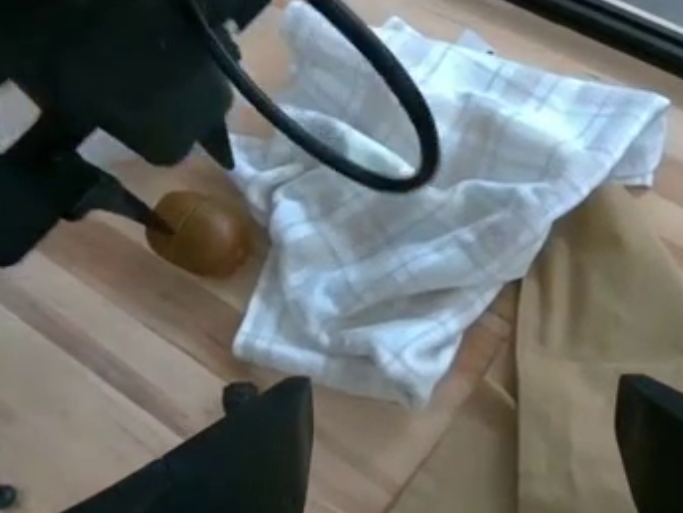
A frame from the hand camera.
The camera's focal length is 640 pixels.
| the brown kiwi-like ball near (207, 247) depth estimate (inches) | 16.3 |
| the white checked cloth near (388, 269) distance to camera (inches) | 15.8 |
| the brown kiwi-like ball near (207, 247) breadth (inches) | 2.4 |
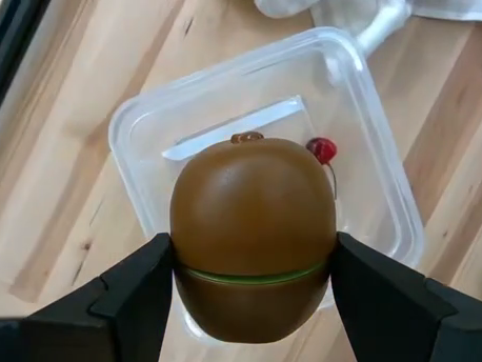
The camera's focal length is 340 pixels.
| the small red berry near (321, 146) depth estimate (inches) | 10.6 |
| the brown kiwi-like toy ball near (253, 214) distance to camera (inches) | 3.4 |
| the brown kiwi-like toy ball near (253, 214) breadth (inches) | 1.8 |
